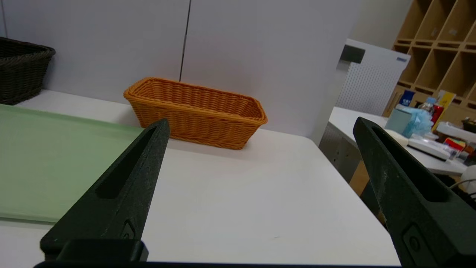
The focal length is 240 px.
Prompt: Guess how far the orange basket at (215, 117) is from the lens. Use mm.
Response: around 471 millimetres

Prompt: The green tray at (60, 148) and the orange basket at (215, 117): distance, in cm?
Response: around 26.5 centimetres

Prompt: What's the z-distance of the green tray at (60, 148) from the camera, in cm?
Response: around 38.9 centimetres

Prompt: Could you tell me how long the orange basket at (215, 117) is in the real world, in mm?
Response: around 251 millimetres

